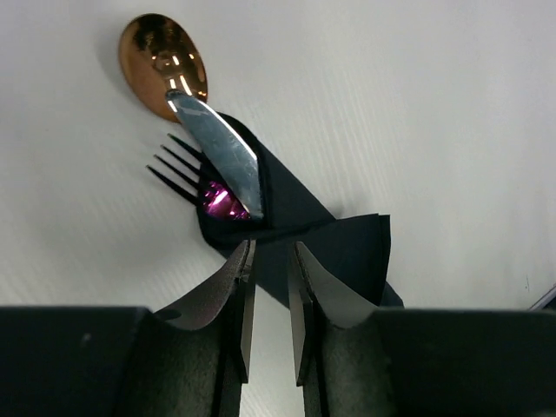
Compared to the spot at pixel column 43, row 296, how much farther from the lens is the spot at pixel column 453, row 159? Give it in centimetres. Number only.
11.3

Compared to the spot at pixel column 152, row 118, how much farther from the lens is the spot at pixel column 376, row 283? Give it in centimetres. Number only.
6.7

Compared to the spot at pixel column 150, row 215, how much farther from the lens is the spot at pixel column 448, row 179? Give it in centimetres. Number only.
9.7

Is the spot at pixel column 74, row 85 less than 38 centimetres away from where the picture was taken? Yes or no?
Yes.

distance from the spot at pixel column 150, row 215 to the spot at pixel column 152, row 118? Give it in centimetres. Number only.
5.2

